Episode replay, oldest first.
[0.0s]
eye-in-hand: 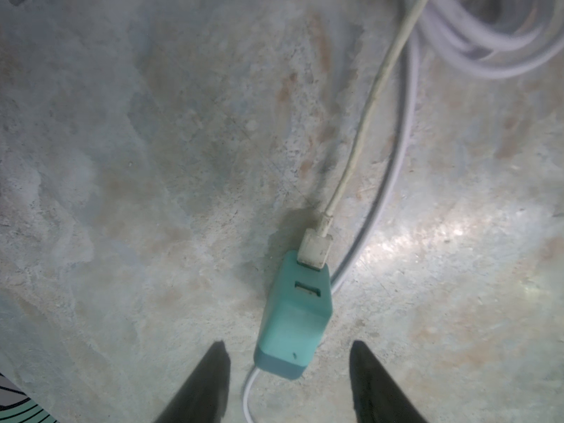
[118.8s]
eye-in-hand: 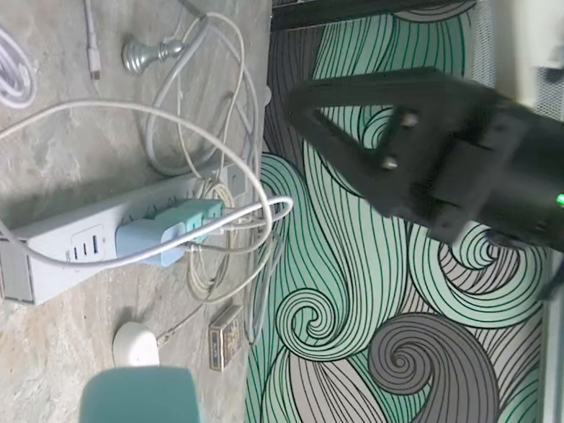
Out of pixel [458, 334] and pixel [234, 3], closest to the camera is pixel [234, 3].
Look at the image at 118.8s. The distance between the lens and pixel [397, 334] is 33.2 inches.
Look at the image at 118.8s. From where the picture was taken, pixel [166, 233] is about 14.3 inches away.
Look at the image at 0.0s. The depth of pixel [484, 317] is 5.5 inches.
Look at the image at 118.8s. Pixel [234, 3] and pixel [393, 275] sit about 18.2 inches from each other.
